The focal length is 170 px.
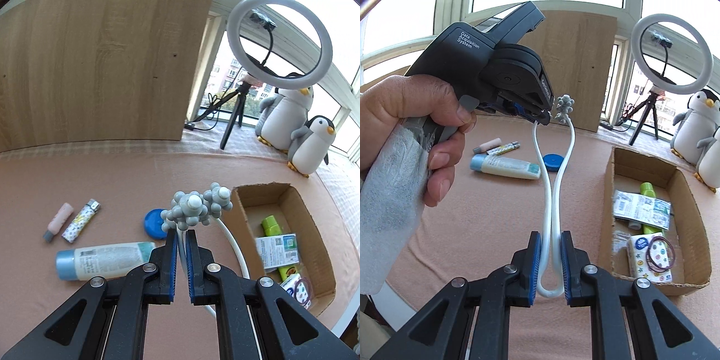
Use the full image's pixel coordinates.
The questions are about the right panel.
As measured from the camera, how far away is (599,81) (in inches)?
16.94

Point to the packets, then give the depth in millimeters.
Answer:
[641, 209], 244 millimeters

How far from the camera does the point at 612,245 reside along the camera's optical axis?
0.159 metres

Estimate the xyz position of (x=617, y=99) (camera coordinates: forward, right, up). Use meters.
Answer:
(0.513, 0.266, 0.290)

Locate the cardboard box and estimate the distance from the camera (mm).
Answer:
[687,192], 237 mm

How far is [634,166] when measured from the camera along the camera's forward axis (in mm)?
324

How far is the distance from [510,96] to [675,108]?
2.310ft

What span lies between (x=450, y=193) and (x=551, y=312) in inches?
10.48

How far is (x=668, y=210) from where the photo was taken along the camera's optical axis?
0.745 ft

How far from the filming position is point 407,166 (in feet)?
0.242

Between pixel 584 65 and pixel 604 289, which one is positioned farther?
pixel 584 65

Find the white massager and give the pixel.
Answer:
(554,194)

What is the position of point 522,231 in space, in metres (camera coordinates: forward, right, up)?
(0.246, -0.026, -0.076)

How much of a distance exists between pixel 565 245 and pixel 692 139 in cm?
60.5

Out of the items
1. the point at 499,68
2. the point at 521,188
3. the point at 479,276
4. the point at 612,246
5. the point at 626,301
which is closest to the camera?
the point at 626,301

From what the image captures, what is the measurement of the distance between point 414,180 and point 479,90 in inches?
2.61

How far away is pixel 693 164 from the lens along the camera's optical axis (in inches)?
16.70

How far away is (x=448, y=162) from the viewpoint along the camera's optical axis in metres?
0.102

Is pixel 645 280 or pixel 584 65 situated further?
pixel 584 65

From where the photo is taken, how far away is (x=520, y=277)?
0.238 feet
